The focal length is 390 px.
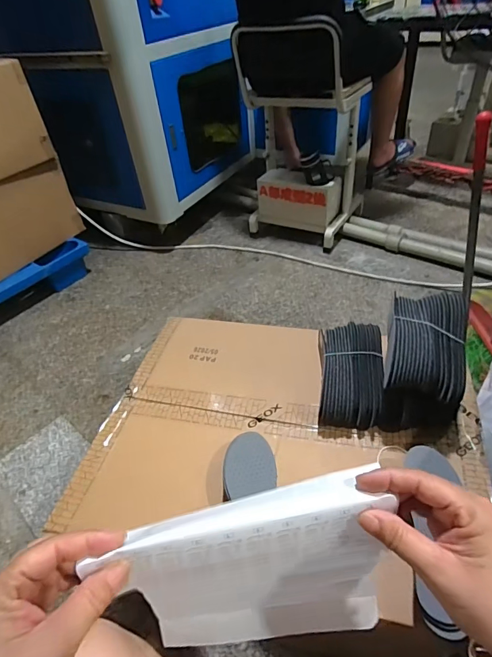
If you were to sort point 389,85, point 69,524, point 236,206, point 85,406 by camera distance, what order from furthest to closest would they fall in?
point 236,206, point 389,85, point 85,406, point 69,524

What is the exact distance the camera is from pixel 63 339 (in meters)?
1.437

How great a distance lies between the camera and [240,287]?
1584 mm

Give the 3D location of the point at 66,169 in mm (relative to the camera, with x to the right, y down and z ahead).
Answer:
(-748, -664, 1637)

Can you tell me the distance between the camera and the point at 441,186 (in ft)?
6.644

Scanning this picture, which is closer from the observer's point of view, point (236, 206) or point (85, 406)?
point (85, 406)

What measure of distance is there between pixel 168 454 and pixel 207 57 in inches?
70.22

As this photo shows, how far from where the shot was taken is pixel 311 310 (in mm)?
1426

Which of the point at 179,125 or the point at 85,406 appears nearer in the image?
the point at 85,406

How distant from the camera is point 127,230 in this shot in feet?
6.059

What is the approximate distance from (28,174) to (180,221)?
633 mm

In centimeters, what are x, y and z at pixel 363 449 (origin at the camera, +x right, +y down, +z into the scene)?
(18.2, 18.6, 60.7)

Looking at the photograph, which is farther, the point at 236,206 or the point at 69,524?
the point at 236,206

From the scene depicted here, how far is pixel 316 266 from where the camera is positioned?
5.425 feet

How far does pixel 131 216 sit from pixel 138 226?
0.056 metres

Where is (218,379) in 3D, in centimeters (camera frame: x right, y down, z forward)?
(-5.1, 9.7, 73.6)

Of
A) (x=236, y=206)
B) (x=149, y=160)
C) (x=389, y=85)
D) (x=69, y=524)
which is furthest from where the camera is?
(x=236, y=206)

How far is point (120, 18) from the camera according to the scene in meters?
1.298

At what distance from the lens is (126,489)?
0.592m

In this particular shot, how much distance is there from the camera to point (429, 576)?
0.790 feet

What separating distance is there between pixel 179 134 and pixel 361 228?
89.3 centimetres

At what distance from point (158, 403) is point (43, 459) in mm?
558

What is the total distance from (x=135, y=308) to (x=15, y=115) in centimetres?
78.3
